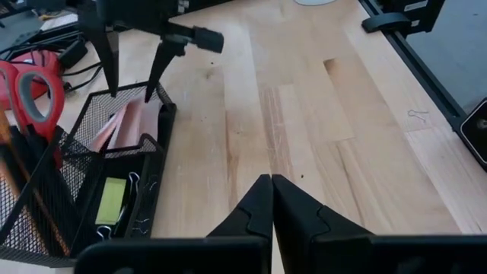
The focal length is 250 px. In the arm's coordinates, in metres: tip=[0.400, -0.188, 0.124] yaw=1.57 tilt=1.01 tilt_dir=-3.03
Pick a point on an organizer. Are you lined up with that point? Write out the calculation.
Organizer: at (31, 232)
Spot straight below the gripper: (284, 252)
Gap right in the image ≈ -0.205 m
Gap up in the image ≈ 0.010 m
Image right, in the arm's axes = (cos(yaw), sin(yaw)) = (cos(1.57), sin(1.57)) = (0.001, 1.000)
Image up, in the arm's axes = (-sin(yaw), cos(yaw)) = (-1.000, 0.001)
Move = gap right × image right + gap up × image up = -0.205 × (0.001, 1.000) + 0.010 × (-1.000, 0.001) = (-0.010, -0.205) m
Goal = tip + move = (0.400, -0.188) + (-0.010, -0.205) = (0.390, -0.393) m
Distance to move = √((-0.010)² + (-0.205)²) = 0.205 m
Lined up (within 0.02 m)? 0.205 ≥ 0.02, so no
